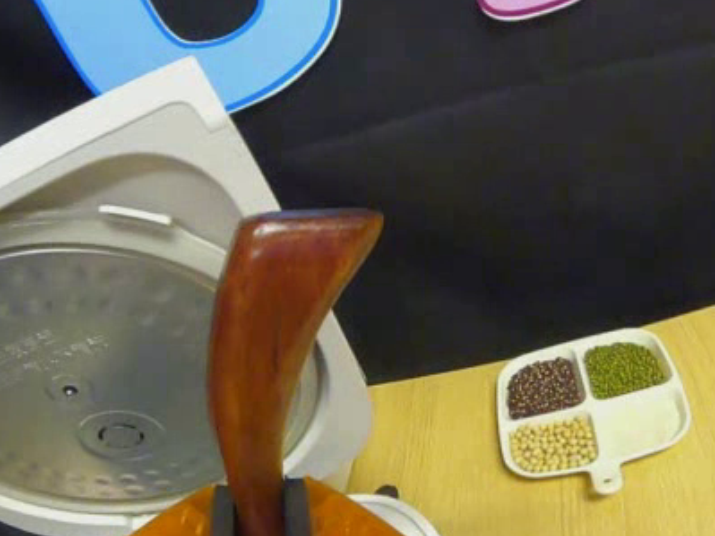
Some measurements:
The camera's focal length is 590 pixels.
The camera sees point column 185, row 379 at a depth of 22 cm.
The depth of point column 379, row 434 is 54 cm.
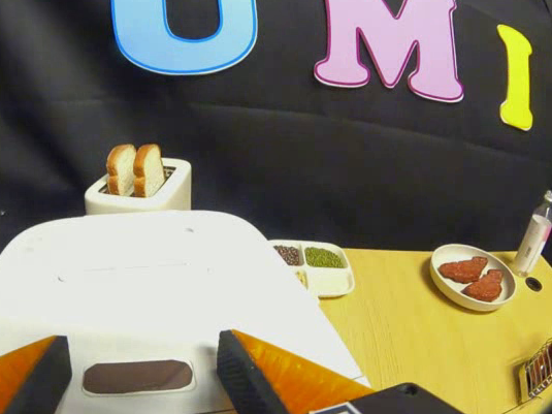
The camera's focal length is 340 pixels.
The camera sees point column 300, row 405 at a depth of 9 cm.
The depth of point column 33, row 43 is 44 cm.
